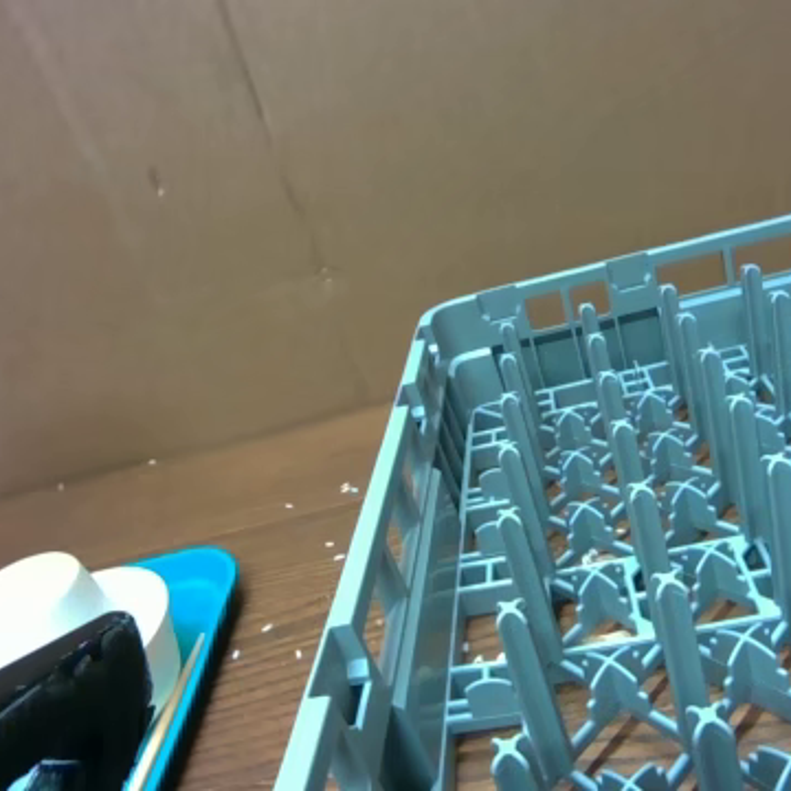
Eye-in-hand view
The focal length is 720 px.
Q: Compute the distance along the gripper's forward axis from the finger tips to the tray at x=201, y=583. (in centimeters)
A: Around 29.2 cm forward.
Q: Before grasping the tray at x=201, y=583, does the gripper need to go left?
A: yes
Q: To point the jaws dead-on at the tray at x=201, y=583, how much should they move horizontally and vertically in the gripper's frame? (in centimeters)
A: Move 18.4 cm left and 23.1 cm down.
